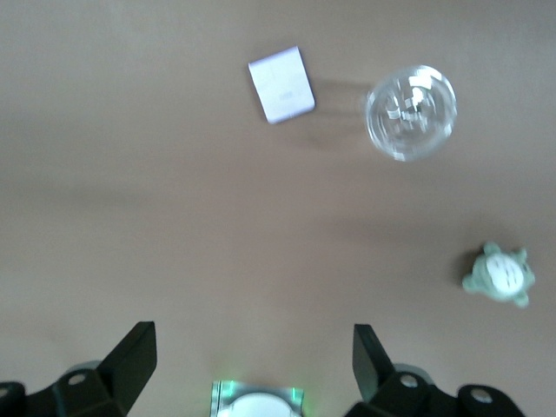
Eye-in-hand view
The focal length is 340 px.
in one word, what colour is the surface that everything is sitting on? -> beige
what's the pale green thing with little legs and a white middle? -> it looks like a small turtle figure.
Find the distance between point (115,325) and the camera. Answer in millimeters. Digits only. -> 657
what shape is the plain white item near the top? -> roughly rectangular
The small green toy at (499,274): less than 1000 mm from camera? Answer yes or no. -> yes
